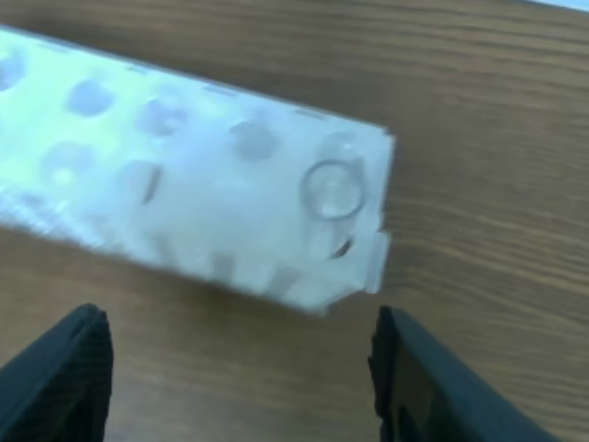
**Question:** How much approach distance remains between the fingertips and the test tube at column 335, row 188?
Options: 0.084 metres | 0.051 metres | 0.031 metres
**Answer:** 0.084 metres

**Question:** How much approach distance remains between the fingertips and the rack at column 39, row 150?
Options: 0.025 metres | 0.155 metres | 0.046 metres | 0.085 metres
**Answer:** 0.085 metres

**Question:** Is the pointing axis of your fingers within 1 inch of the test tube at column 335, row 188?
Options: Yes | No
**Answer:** No

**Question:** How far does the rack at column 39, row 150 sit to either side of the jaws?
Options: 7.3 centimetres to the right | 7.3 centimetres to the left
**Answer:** 7.3 centimetres to the left

